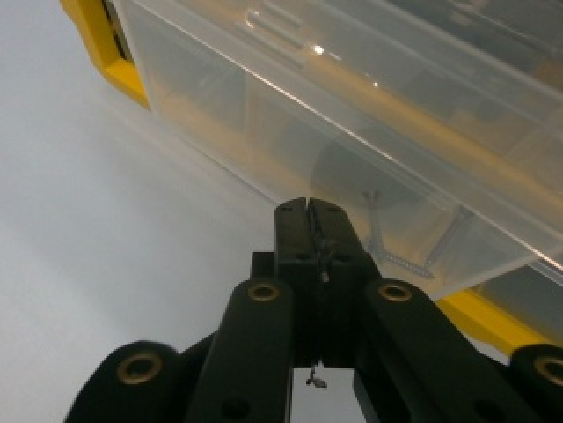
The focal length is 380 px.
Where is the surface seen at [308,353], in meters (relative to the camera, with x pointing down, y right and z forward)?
(0.030, 0.006, 0.083)

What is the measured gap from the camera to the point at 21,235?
0.236 m

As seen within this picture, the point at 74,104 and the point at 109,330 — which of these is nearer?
the point at 109,330

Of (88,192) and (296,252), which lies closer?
(296,252)

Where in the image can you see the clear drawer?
[387, 133]

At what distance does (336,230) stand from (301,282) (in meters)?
0.020

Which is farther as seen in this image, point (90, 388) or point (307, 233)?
point (307, 233)

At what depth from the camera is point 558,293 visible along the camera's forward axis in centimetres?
17.7

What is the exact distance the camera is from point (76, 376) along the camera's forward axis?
20.6cm

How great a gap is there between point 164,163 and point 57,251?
0.089m

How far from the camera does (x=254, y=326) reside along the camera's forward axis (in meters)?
0.064

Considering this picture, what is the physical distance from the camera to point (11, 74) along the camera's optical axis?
0.288 metres

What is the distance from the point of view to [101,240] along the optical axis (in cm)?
24.0

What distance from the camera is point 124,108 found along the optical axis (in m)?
0.284

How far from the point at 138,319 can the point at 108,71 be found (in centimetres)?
17.5

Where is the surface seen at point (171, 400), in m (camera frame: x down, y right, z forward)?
(0.027, -0.016, 0.054)

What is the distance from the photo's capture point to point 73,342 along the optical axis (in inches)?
8.38

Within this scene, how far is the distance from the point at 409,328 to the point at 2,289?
0.807 feet
